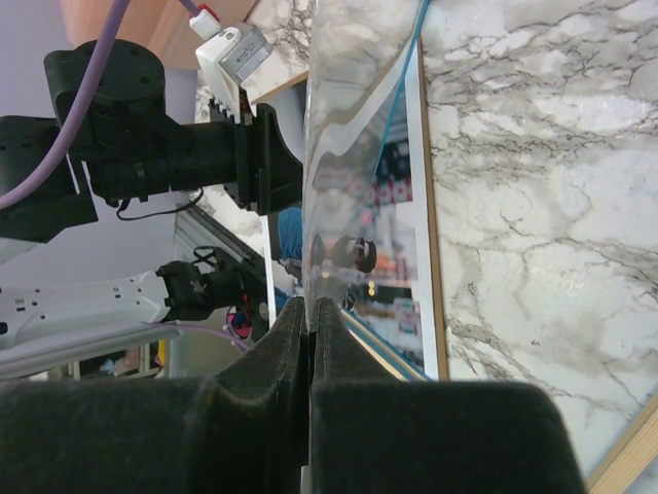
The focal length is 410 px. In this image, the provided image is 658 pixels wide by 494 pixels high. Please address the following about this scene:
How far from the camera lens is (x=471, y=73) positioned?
351 millimetres

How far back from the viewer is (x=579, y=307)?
0.309m

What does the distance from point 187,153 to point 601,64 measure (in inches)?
12.49

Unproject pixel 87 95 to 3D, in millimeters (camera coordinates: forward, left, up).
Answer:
(243, 149, 94)

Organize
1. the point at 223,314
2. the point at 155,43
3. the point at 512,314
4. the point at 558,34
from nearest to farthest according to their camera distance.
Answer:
the point at 558,34
the point at 512,314
the point at 155,43
the point at 223,314

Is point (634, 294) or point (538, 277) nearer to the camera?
point (634, 294)

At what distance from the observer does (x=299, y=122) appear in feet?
1.728

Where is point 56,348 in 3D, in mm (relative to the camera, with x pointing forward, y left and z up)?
(791, 547, -196)

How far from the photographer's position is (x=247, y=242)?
669 millimetres

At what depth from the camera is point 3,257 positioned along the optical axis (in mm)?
320

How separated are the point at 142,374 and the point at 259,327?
2291 millimetres

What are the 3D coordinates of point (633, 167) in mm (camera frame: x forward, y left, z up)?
(273, -207, 56)

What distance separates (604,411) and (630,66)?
249 millimetres

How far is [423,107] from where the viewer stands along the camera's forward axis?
387 mm

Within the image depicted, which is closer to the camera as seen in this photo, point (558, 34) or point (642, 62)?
point (642, 62)

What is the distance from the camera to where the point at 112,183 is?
31.3 centimetres

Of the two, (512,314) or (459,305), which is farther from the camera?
(459,305)

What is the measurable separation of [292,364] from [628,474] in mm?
333

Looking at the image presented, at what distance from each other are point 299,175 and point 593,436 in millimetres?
335

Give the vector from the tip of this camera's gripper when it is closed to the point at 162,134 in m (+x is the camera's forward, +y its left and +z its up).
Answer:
(0.150, 0.120, 0.105)

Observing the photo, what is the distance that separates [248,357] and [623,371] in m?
0.316

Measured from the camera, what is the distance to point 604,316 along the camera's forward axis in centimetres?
29.7

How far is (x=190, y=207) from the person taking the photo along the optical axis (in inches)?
32.40

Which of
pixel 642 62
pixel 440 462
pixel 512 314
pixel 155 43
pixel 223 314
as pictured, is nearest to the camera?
pixel 440 462

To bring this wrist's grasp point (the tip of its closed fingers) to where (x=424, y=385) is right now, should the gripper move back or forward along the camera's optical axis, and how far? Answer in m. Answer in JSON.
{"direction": "back", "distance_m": 0.116}

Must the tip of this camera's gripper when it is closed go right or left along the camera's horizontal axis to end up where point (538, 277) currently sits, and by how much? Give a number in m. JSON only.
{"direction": "right", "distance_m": 0.175}

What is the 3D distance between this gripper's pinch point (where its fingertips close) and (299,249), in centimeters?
40.9
